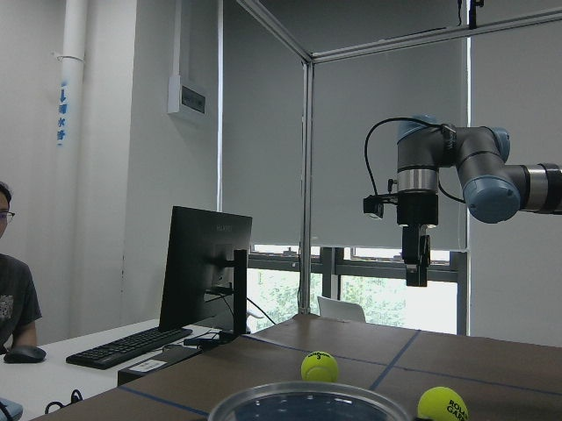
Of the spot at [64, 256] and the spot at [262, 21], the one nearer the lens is the spot at [262, 21].
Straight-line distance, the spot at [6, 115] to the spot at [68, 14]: 74 centimeters.
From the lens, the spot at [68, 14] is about 250 centimeters away.
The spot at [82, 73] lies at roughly 248 centimeters from the camera.
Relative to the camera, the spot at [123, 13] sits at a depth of 242 centimeters.
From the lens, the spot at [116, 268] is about 228 centimeters away.
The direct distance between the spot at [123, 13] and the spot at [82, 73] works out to 44 centimeters.
